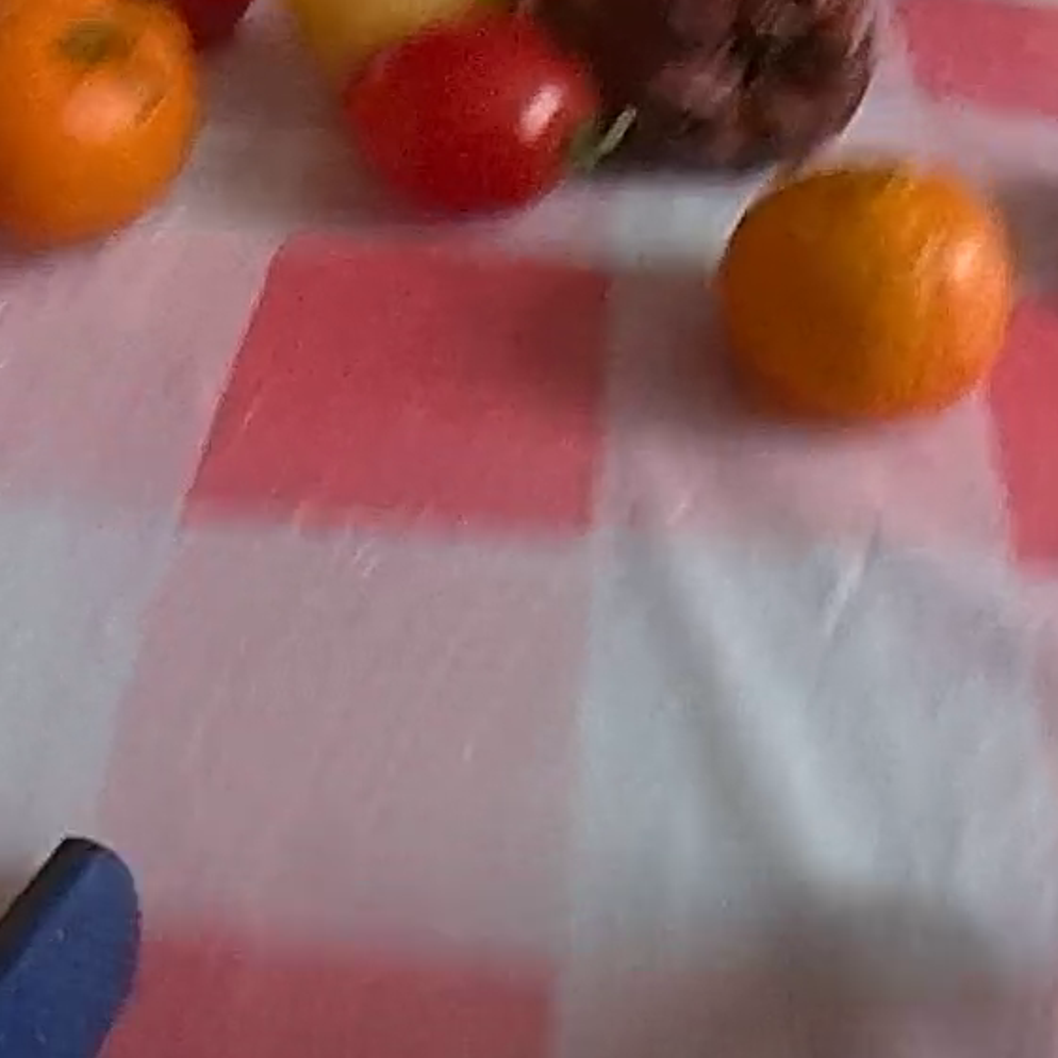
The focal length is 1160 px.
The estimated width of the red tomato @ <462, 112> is 3.7 cm.
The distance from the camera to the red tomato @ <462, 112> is 17.0 cm.
